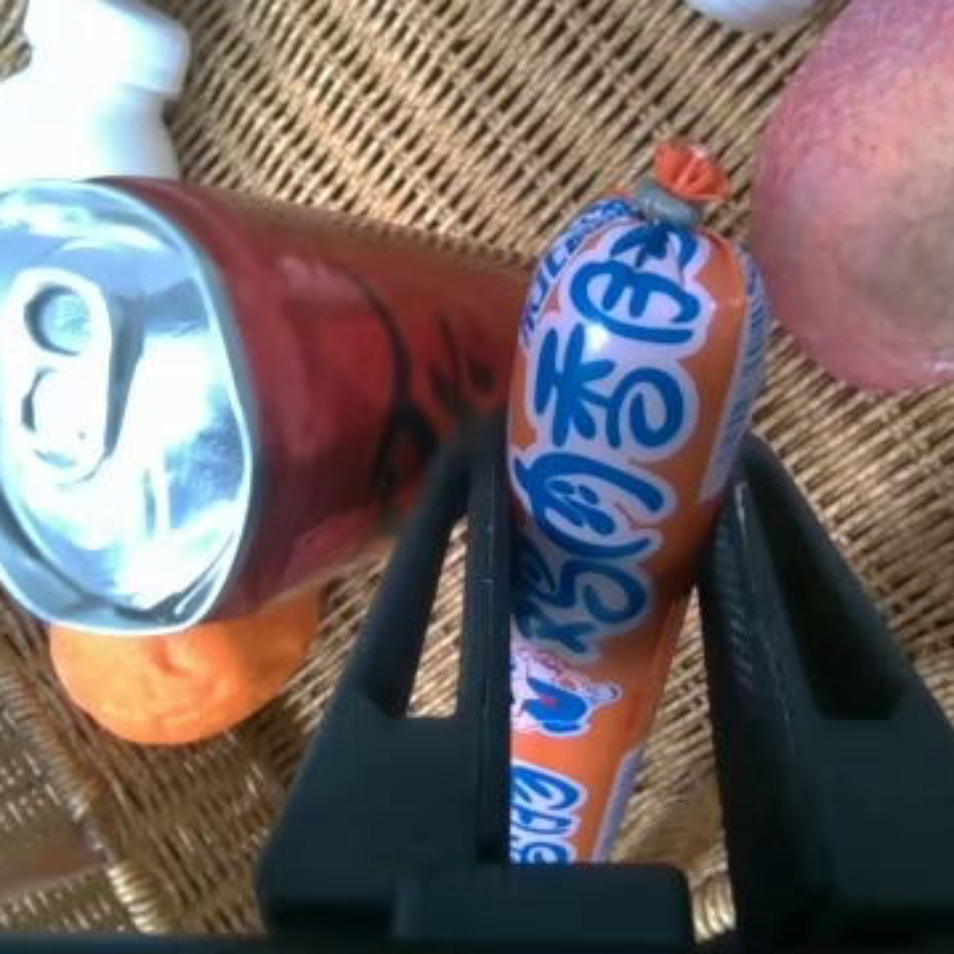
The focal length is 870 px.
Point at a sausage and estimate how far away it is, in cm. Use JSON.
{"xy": [617, 477], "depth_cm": 9.8}
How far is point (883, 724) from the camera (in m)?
0.078
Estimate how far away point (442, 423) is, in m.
0.129
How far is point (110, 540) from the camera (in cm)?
10.1
